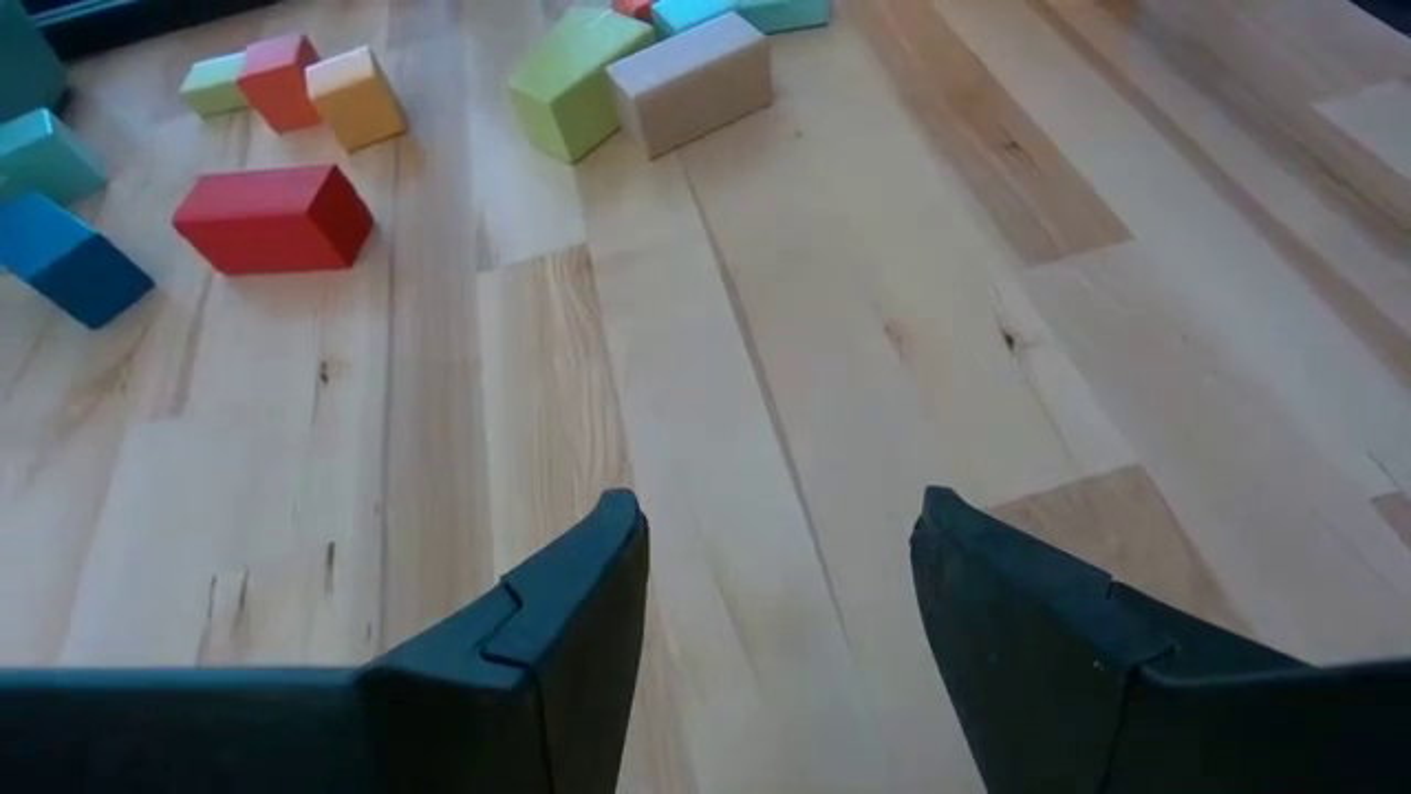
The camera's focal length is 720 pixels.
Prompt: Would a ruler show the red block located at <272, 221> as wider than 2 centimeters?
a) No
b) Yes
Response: b)

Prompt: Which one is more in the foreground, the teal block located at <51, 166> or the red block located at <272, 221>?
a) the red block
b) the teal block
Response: a)

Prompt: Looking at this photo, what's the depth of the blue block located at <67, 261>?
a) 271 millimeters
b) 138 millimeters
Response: a)

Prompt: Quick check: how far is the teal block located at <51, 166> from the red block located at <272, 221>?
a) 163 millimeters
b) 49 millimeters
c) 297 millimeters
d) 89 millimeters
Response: a)

